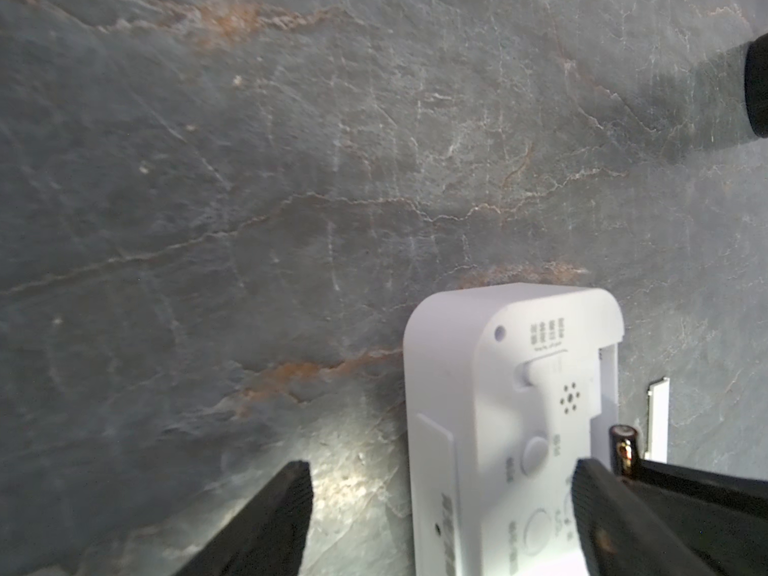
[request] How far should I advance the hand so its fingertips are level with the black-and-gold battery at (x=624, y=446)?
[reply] 0.6 inches.
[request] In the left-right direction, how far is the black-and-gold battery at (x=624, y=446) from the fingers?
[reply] 2.4 inches to the right.
